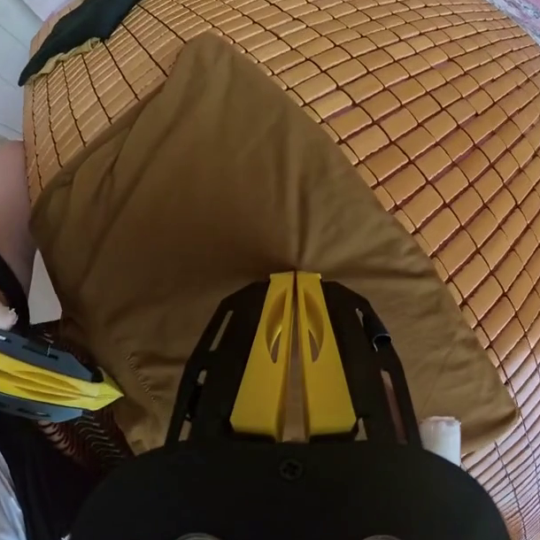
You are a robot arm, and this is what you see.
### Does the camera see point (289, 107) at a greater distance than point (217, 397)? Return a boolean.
true

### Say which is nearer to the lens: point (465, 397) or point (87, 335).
point (465, 397)

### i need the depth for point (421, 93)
approx. 191 mm

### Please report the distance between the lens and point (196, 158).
approx. 208 mm

